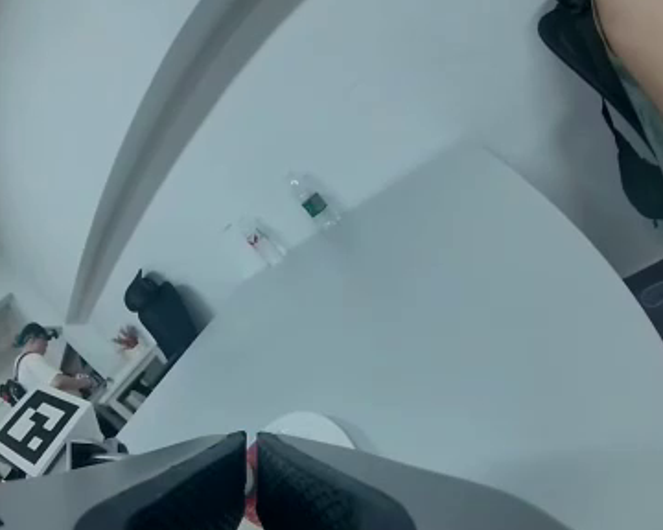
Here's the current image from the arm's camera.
line length the spot at pixel x=124, y=260 to the spot at pixel x=312, y=194 (millimetres) = 1177
the spot at pixel x=135, y=400 depth estimate (millimetres) = 1350
lens-to-spot at pixel x=302, y=370 distance (millimetres) = 326
range to the spot at pixel x=124, y=260 (millimetres) = 1292
the spot at pixel x=260, y=107 or the spot at pixel x=72, y=295 in front = spot at pixel x=260, y=107
